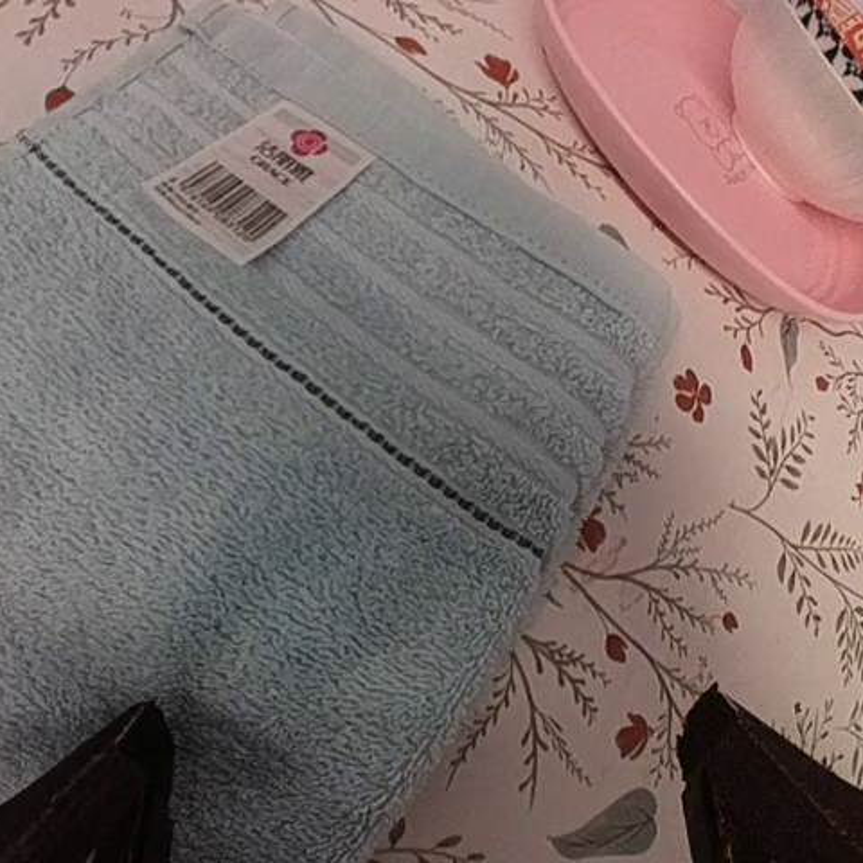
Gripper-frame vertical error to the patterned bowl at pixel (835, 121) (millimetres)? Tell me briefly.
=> It's 116 millimetres up in the gripper's frame.
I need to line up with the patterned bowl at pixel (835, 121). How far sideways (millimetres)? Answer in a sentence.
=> The side offset from the fingertips to the patterned bowl works out to 148 millimetres to the right.
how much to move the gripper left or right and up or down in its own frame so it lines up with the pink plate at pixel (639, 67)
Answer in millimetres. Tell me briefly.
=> Move 90 millimetres to the right and 132 millimetres up.
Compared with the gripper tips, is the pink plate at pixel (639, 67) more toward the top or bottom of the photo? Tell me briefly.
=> The pink plate at pixel (639, 67) is closer to the top edge than the gripper tips.
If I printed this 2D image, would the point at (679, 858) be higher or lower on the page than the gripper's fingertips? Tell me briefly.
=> In the 2D image, the point at (679, 858) appears lower than the gripper's fingertips.
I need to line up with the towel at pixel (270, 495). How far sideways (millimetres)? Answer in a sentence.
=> The side offset from the fingertips to the towel at pixel (270, 495) works out to 29 millimetres to the left.
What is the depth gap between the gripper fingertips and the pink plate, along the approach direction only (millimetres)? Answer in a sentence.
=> Along where the gripper points, the separation between its tips and the pink plate is 194 millimetres.
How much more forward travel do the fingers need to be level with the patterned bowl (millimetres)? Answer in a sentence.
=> The approach depth from the fingertips to the patterned bowl is about 134 millimetres.
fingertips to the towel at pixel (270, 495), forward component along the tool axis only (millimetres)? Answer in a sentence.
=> In the pointing direction, the distance still to close between the jaws and the towel at pixel (270, 495) is 33 millimetres.
